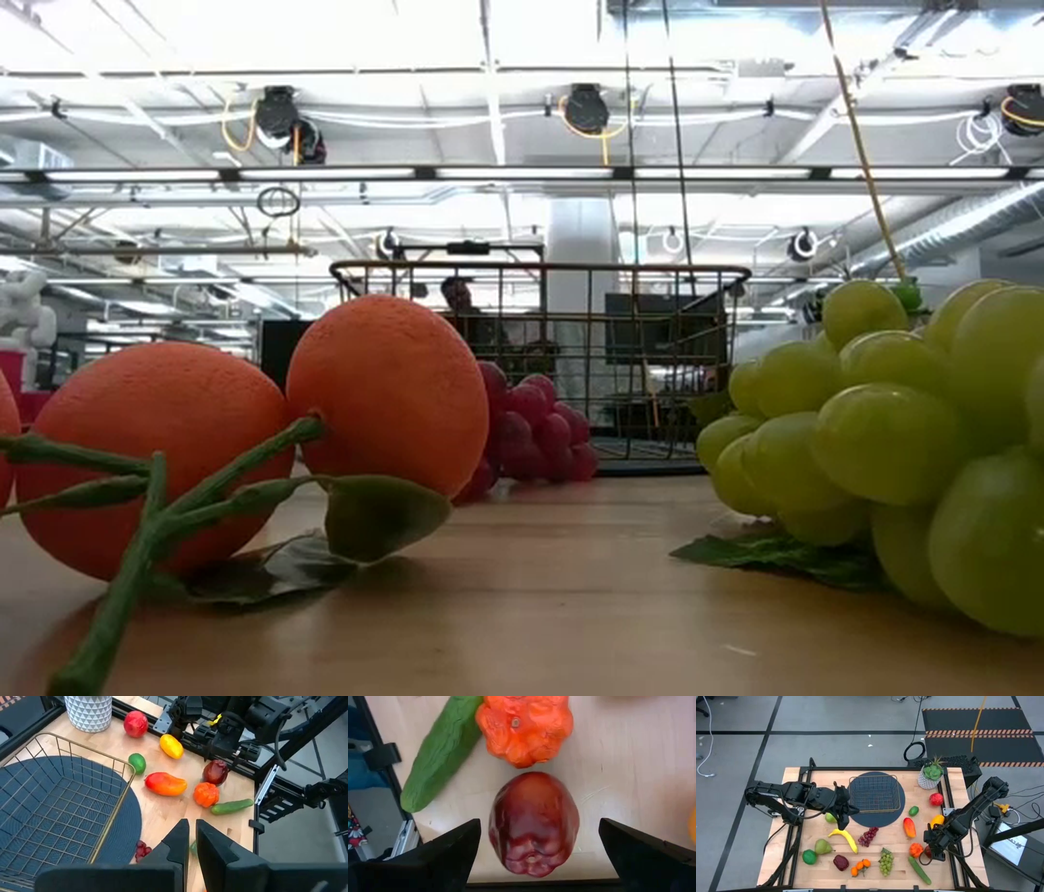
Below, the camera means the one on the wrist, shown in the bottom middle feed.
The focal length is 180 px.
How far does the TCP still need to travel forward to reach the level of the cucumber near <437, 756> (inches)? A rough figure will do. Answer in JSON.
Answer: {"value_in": 3}
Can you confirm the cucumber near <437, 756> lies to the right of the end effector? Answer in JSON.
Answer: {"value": false}
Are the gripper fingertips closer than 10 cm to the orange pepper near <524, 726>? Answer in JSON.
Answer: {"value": true}
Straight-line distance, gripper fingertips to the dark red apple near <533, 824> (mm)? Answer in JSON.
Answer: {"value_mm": 4}
